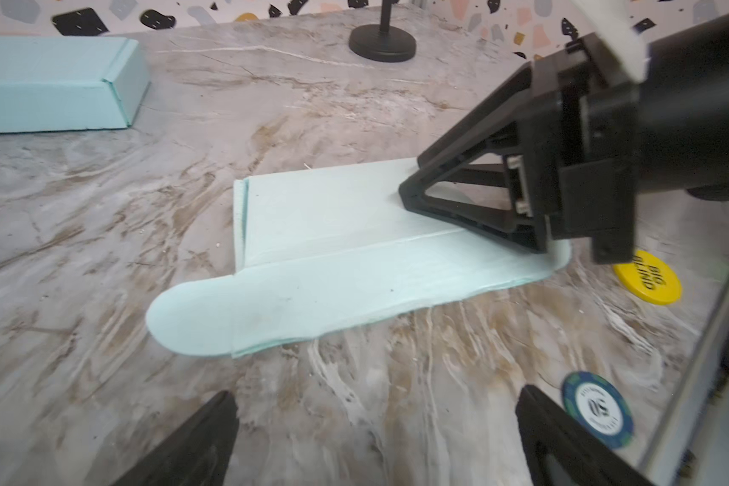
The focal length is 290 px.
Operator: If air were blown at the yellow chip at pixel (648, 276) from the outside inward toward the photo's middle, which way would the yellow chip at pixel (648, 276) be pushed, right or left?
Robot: Left.
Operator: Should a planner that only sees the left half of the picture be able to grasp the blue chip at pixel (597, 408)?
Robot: No.
